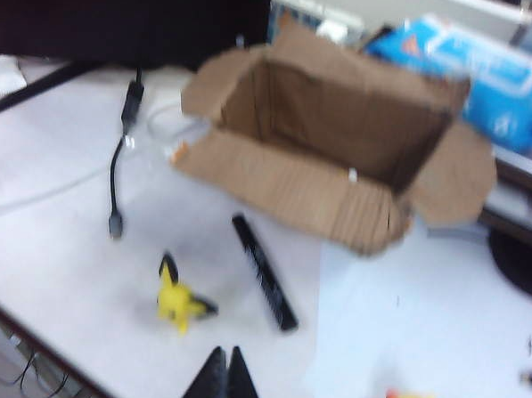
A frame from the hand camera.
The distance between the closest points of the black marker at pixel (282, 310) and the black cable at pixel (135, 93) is 11.6 centimeters.
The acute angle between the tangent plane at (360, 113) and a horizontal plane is 82 degrees.
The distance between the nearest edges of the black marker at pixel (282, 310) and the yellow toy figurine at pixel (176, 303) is 5.6 centimeters.
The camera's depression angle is 47 degrees.
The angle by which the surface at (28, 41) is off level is 84 degrees.
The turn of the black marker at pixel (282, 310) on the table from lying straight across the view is 66 degrees.
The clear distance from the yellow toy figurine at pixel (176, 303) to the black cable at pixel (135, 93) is 9.5 centimeters.
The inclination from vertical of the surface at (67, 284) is 90 degrees.
